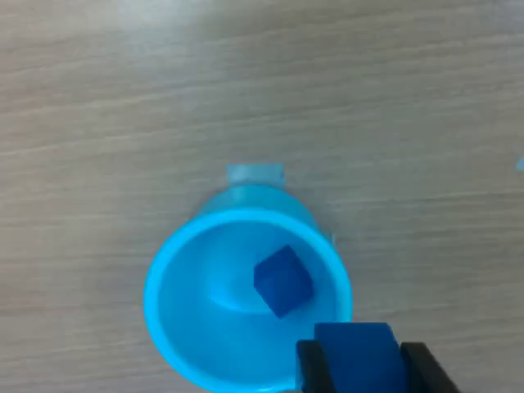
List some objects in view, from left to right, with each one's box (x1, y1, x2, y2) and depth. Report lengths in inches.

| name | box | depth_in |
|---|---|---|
| light blue cup | [144, 184, 352, 393] | 11.5 |
| blue tape | [227, 164, 285, 188] | 11.6 |

